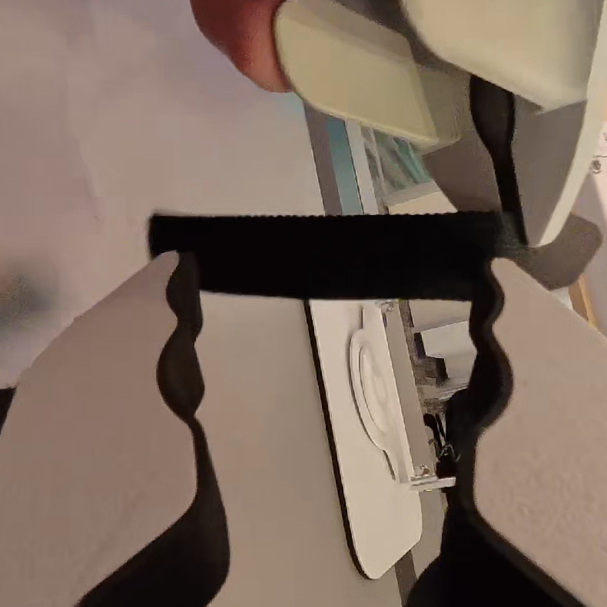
How much extra distance from the camera does the point at <339, 586> have compared with the point at <444, 13> in inches? Just the number.

8.3

What's the camera depth reading for the strap at <316, 255> in inches? Just the number.

5.3

What's the z-distance of the point at <247, 366> from the camera in inches? Just the number.

11.2

